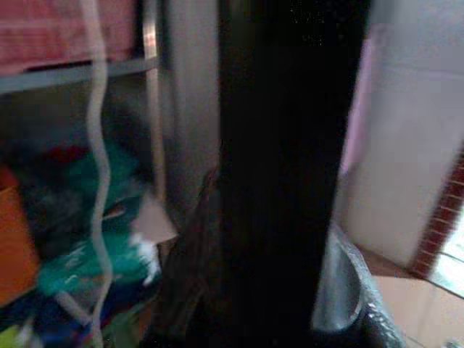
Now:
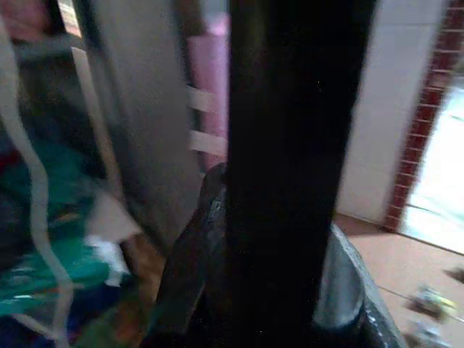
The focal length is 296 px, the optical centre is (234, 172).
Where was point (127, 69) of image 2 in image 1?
[190, 90]
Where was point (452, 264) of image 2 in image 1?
out of view
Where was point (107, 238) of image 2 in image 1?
[147, 238]
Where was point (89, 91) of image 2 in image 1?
[154, 106]
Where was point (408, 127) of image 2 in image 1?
[448, 173]
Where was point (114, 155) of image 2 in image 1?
[165, 164]
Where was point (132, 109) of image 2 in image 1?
[188, 126]
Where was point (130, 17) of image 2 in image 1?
[202, 48]
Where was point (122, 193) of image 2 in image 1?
[165, 200]
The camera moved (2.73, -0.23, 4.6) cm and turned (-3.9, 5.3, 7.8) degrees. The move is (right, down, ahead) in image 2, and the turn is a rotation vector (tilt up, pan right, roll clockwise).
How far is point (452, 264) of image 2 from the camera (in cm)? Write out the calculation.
In image 1: out of view, so can't triangulate
Depth ≈ 97.4 cm
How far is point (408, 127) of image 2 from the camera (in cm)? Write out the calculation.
In image 1: (448, 173)
Lens distortion: small
Without the rotation = (448, 173) rotated by (3.9, -5.3, -7.8) degrees = (407, 128)
Parallax in x = 407 - 408 = -1 px, too small to triangulate
Depth ≈ 90.5 cm
